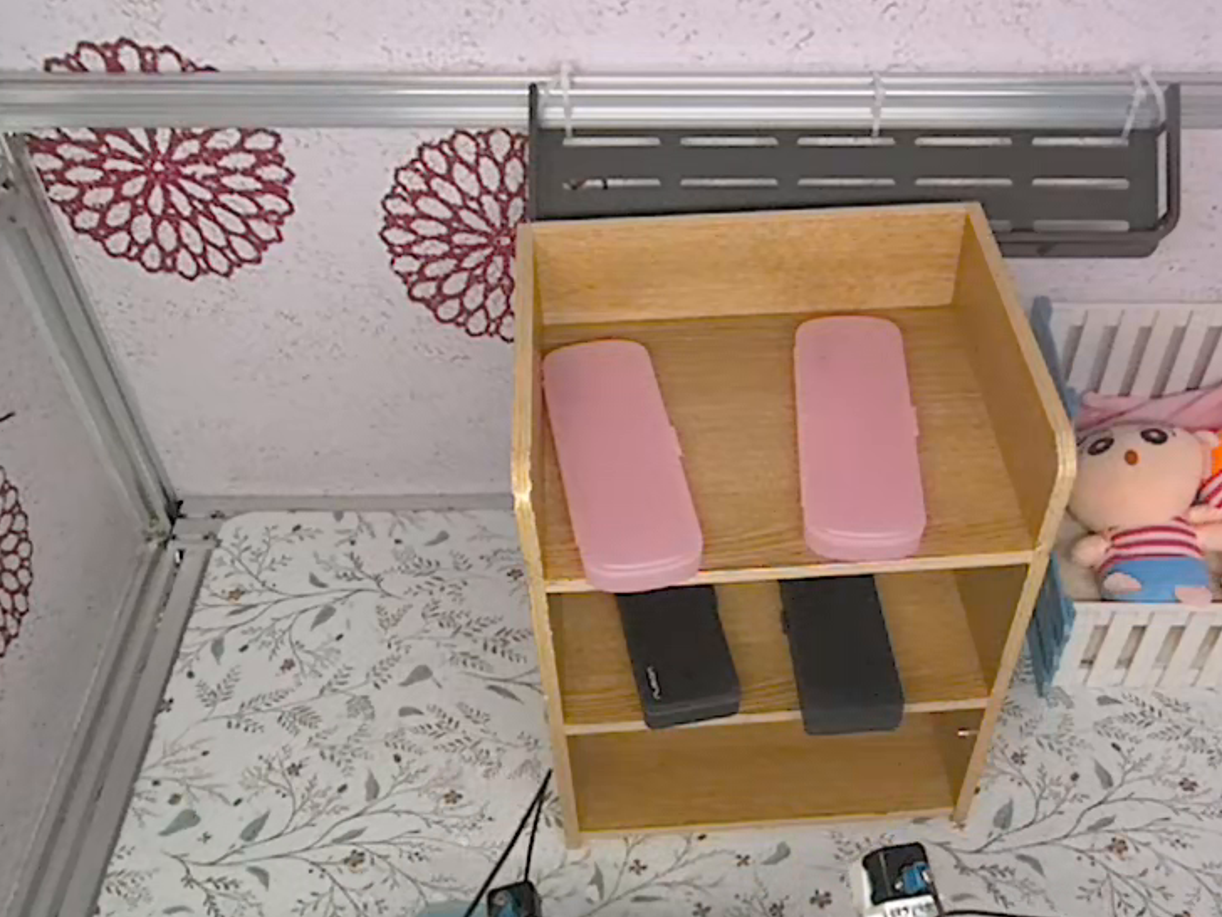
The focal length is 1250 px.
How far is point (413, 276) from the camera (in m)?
1.090
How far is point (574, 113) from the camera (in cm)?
95.2
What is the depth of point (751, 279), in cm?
89.1
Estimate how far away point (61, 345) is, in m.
1.100
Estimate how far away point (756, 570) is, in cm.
76.2
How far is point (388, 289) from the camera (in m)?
1.102
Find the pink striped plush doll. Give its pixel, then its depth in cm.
(1140, 467), 105.0 cm
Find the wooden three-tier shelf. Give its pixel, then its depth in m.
(779, 479), 0.802 m
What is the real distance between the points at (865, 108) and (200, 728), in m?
0.747
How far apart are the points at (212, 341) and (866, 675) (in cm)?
67.7
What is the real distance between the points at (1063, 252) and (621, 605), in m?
0.437
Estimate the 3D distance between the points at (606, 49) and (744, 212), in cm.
19.8
